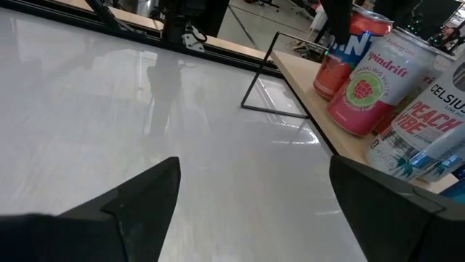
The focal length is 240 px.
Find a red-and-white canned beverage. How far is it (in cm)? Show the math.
Location: (391, 68)
Opposite edges: (359, 63), (400, 100)
Size in pixels = sqrt((400 - 359)^2 + (100 - 63)^2) = 55 px
Real size: about 6.1 cm
Depth = focal length * real size / size in pixels = 240 * 6.1 / 55 = 26.6 cm
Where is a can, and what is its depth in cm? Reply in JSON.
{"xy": [370, 25], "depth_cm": 29.9}
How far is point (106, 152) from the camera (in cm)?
32.4
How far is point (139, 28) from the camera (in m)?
0.622
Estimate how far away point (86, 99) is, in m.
0.382
